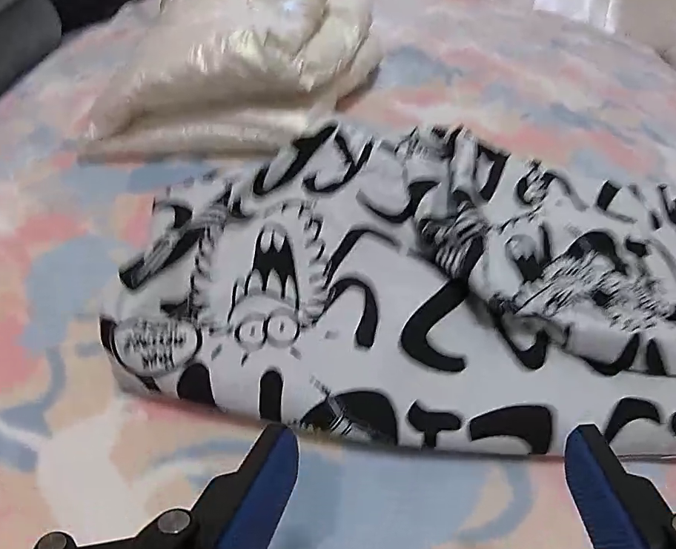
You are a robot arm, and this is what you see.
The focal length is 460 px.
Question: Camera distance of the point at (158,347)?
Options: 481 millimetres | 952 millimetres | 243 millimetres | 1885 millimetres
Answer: 243 millimetres

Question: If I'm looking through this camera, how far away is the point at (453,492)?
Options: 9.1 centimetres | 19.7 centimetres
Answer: 19.7 centimetres

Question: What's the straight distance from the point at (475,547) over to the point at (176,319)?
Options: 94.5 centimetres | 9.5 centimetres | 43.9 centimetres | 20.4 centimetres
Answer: 20.4 centimetres

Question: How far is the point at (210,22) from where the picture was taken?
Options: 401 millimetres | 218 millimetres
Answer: 401 millimetres

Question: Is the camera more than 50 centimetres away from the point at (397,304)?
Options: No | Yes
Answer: No

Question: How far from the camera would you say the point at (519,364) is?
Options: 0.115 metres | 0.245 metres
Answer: 0.245 metres

